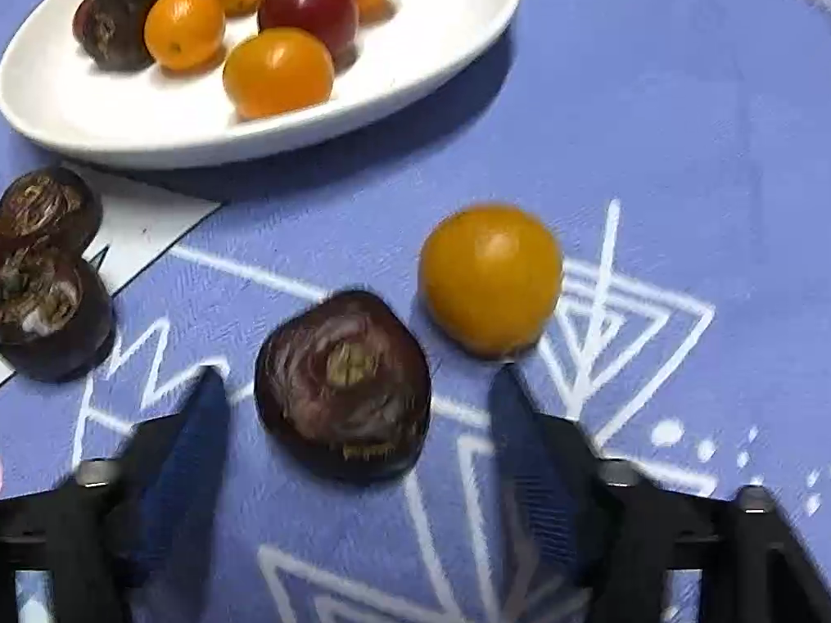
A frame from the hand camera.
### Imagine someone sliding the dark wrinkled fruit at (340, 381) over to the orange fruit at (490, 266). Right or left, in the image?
Right.

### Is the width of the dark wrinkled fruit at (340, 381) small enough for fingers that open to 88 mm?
Yes.

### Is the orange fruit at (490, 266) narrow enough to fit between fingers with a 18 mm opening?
No.

